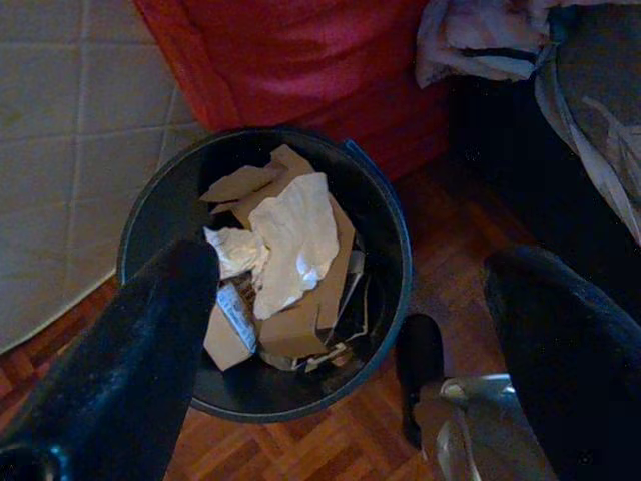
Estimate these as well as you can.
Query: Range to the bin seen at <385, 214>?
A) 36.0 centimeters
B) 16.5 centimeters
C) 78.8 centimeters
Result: A
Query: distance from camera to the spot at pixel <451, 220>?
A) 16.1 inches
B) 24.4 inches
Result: B
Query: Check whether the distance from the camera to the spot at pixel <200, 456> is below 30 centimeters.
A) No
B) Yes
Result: A
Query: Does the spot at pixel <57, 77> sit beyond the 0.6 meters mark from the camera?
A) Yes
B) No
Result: B
